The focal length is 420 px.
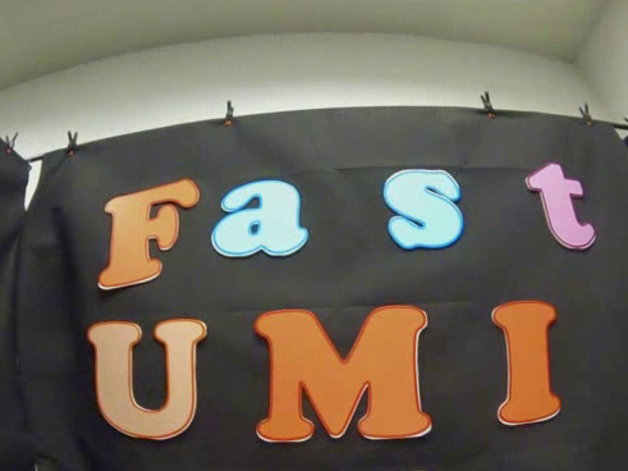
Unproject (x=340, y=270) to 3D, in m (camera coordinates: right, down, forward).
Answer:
(0.061, 0.089, 0.915)

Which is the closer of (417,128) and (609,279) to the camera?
(609,279)

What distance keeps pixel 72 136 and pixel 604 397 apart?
1786 millimetres

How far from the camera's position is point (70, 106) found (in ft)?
6.406

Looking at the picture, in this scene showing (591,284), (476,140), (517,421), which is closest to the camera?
(517,421)

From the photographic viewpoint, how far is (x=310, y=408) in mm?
775

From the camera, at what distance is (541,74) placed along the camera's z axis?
1.940 meters

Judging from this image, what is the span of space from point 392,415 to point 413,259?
39.5 centimetres

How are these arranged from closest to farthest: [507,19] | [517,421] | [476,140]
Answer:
[517,421] → [476,140] → [507,19]

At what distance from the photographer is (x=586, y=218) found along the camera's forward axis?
0.920 m

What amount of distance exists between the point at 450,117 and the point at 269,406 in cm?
103.3

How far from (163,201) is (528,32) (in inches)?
90.53

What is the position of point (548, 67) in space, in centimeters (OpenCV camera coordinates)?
(136.3, -120.8, 196.6)

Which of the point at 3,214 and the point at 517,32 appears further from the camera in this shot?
the point at 517,32

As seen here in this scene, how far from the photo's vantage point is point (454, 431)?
2.359ft

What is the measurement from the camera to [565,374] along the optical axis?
2.431ft

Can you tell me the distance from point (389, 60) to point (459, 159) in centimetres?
122.1

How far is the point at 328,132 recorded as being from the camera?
3.872 ft

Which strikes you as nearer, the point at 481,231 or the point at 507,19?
the point at 481,231

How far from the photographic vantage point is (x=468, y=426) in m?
0.719

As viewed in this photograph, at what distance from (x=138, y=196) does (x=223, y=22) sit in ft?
5.342

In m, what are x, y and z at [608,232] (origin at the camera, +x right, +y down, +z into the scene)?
(0.781, -0.051, 0.893)

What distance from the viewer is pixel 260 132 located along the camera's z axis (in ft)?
3.953
